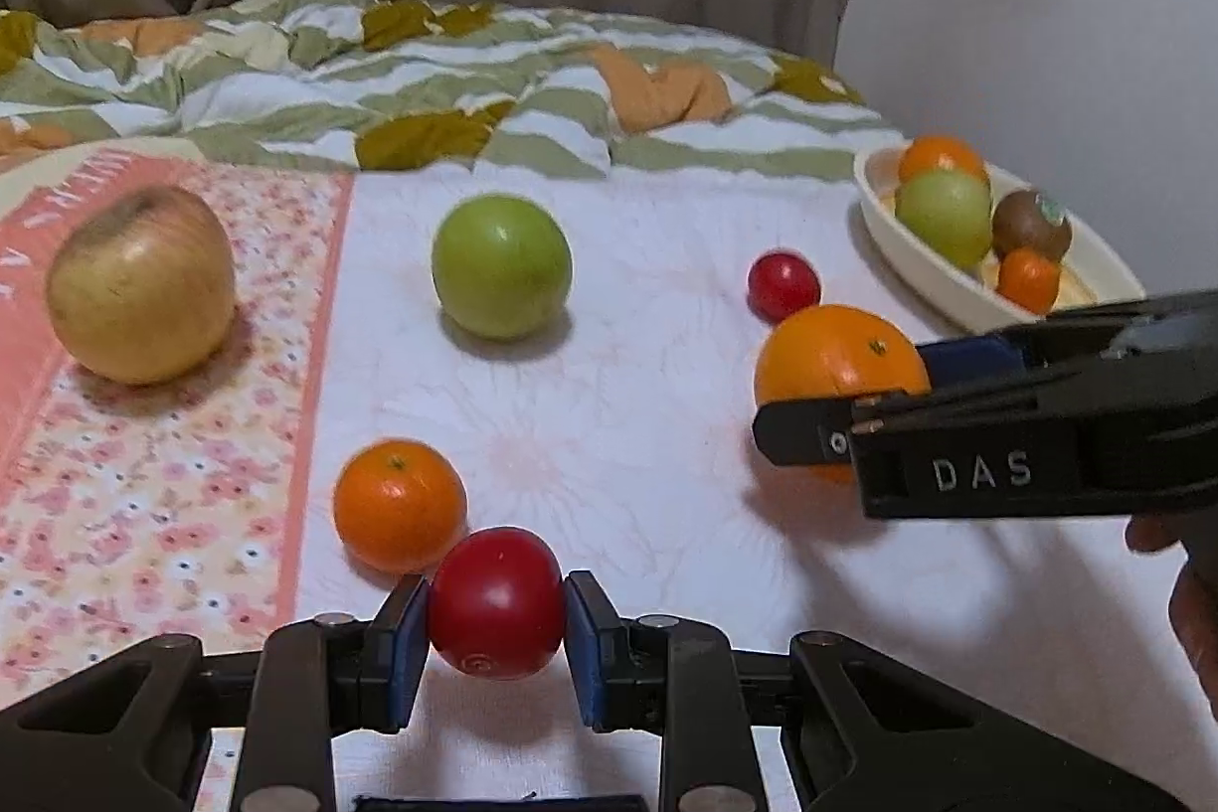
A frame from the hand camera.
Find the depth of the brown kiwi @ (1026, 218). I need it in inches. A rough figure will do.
Roughly 13 in
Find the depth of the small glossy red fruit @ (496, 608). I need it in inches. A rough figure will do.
Roughly 5 in
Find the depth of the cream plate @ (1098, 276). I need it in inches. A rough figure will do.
Roughly 14 in
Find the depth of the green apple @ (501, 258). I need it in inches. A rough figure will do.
Roughly 10 in
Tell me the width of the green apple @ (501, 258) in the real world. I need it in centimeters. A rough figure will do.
Roughly 5 cm
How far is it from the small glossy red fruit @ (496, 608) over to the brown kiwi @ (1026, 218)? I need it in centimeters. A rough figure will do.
Roughly 39 cm
